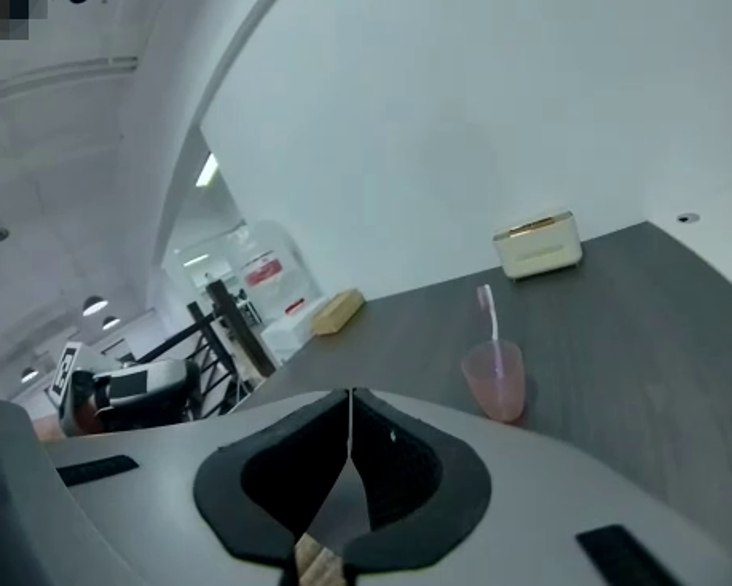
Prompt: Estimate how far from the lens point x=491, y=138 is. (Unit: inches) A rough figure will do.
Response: That's 21 in.

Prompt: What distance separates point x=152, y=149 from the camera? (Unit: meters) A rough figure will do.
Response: I'd say 1.30 m.

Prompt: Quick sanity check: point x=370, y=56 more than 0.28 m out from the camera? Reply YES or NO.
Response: YES

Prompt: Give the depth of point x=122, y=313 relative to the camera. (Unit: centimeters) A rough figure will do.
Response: Close to 396 cm.

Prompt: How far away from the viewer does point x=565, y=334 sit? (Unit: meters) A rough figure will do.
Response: Close to 0.35 m.

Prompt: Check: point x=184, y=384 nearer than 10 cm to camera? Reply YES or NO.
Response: NO

